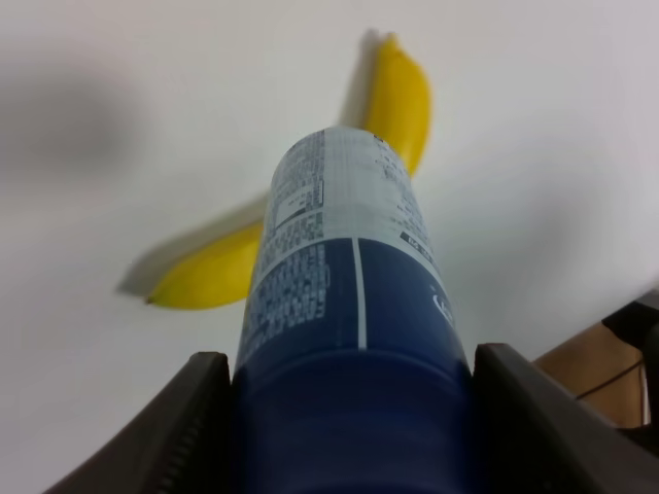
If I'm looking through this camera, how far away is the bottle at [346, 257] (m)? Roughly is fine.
Its depth is about 0.12 meters.
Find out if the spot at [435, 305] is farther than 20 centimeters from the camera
no
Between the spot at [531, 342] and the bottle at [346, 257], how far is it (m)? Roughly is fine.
About 0.38 meters, straight-line.
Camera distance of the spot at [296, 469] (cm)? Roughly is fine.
Its depth is about 8 centimeters.
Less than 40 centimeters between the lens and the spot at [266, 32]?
yes
